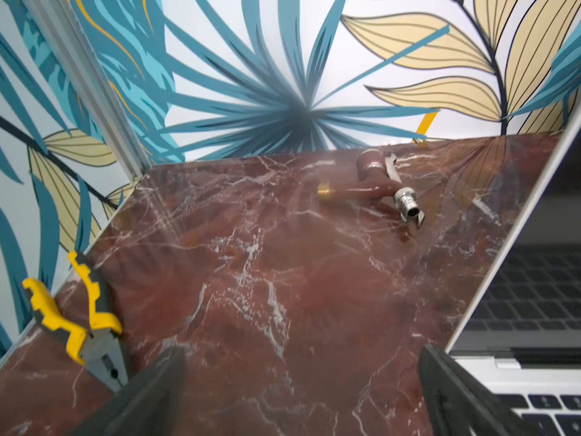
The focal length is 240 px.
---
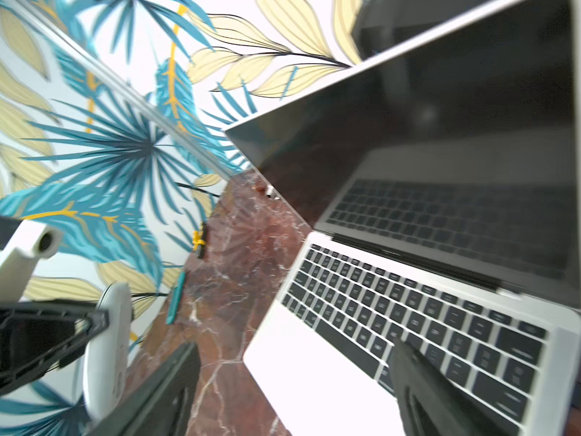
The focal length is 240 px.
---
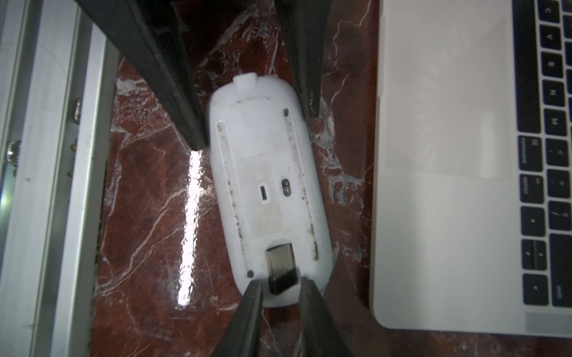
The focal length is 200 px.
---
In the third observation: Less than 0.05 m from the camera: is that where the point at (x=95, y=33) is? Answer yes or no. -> no
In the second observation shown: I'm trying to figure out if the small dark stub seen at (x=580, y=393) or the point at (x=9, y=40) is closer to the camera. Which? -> That would be the small dark stub seen at (x=580, y=393).
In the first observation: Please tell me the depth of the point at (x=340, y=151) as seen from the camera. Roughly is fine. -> Its depth is about 0.40 m.
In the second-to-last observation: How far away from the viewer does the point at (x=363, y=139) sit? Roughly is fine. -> That's 0.17 m.
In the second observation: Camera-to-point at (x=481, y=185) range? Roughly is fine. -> 0.14 m.
